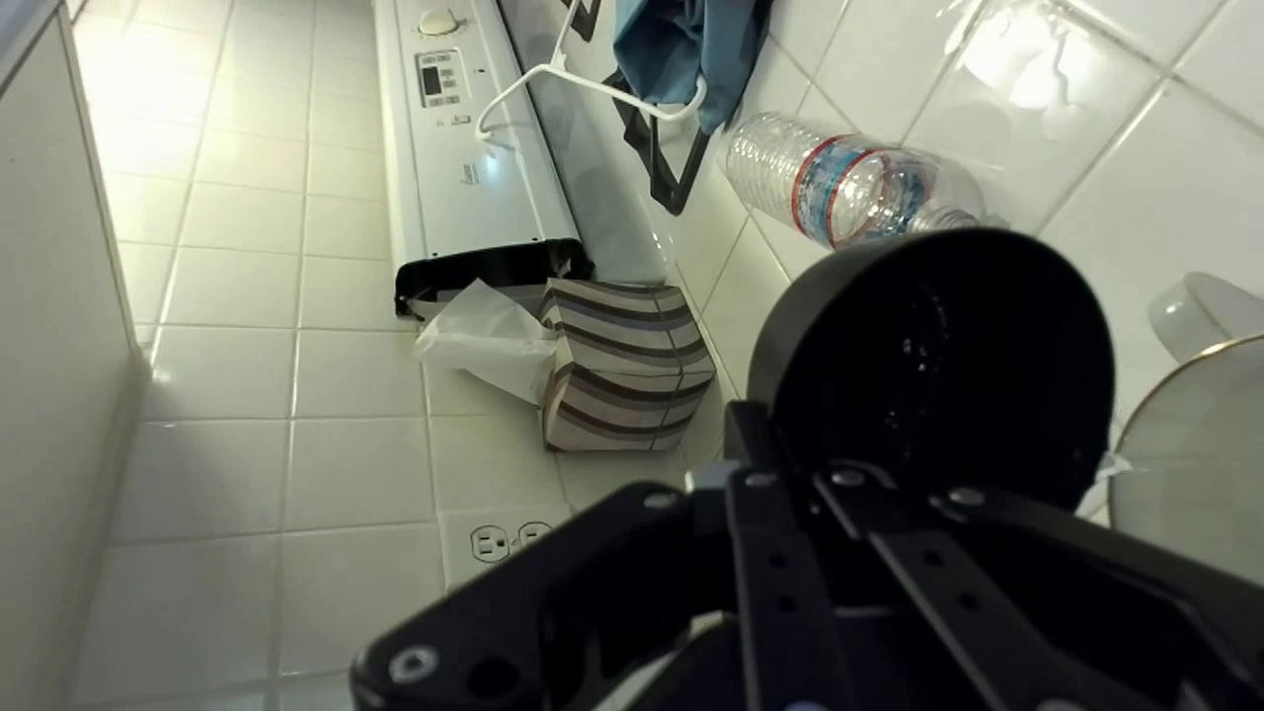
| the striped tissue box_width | 13.5 cm |
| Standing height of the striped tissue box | 13.3 cm |
